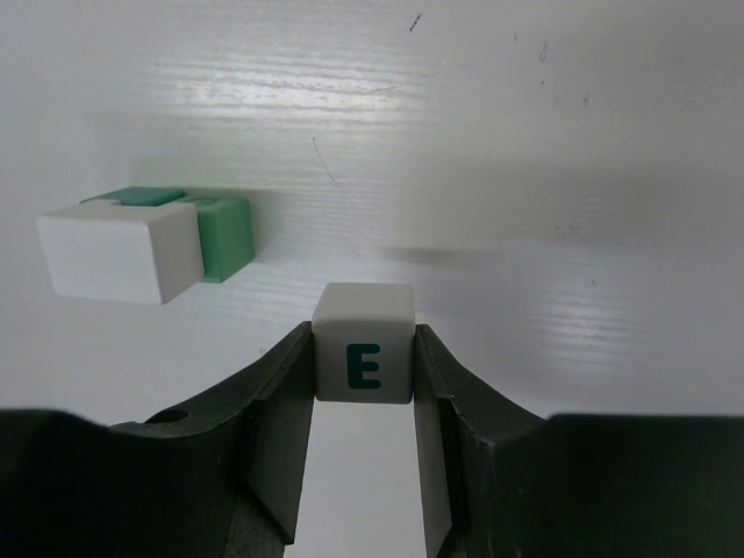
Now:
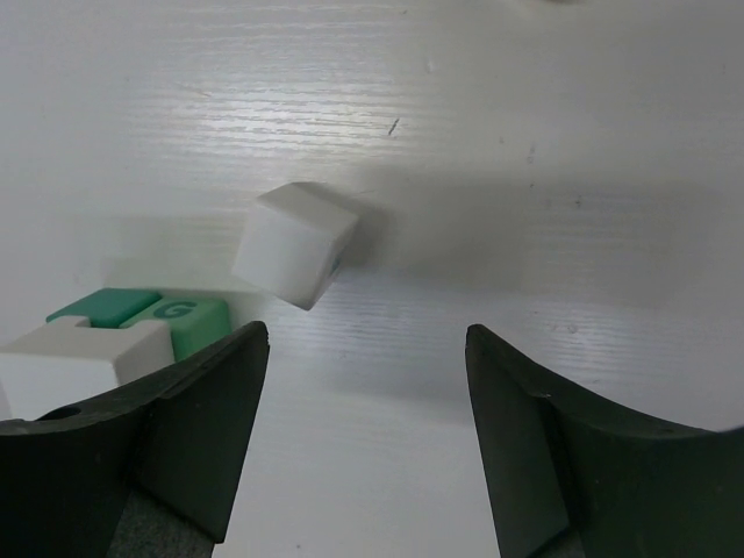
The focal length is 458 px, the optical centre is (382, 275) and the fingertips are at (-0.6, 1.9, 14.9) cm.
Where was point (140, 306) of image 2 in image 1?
[167, 198]
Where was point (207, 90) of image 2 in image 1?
out of view
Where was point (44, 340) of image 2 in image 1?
[82, 211]
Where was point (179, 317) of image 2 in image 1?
[204, 206]
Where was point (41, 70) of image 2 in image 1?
out of view
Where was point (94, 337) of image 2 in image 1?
[128, 210]
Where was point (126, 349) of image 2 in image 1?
[158, 217]
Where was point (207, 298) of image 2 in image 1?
[230, 196]
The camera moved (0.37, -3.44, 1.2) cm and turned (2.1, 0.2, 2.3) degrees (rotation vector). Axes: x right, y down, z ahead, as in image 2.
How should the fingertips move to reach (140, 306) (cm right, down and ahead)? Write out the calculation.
Match in image 1: (167, 198)
Lens distortion: small
Corrected for the turn = (167, 198) rotated by (-2.1, -0.2, -2.3) degrees = (164, 224)
Disparity in y = 224 - 306 = -82 px
Pixels from centre = 224 - 275 = -51 px
Depth = (focal length · move down - pixels from centre · move ahead) / disparity = (458 · (-3.44) - (-51) · 1.2) / (-82) = (-1575.52 - (-61.2)) / (-82) = -1514.32 / (-82) = 18.5 cm
Right of the camera = (x - centre x) · depth / focal length = (140 - 382) · 18.5 / 458 = -9.8 cm
Down from the camera = (y - centre y) · depth / focal length = (306 - 275) · 18.5 / 458 = 1.3 cm
Offset = (right, down, depth) - fingertips = (-9.8, 1.3, 18.5) - (-0.6, 1.9, 14.9) = (-9.2, -0.6, 3.6) cm
Would closing now pinch that exact spot? no
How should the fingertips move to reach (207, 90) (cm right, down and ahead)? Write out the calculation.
Match in image 1: out of view, so can't triangulate
Depth by eye ≈ 16.0 cm
Right of the camera ≈ -6.2 cm
Down from the camera ≈ -6.6 cm
Offset = (right, down, depth) - fingertips = (-6.2, -6.6, 16.0) - (-0.6, 1.9, 14.9) = (-5.6, -8.5, 1.1) cm
Would closing now pinch that exact spot? no
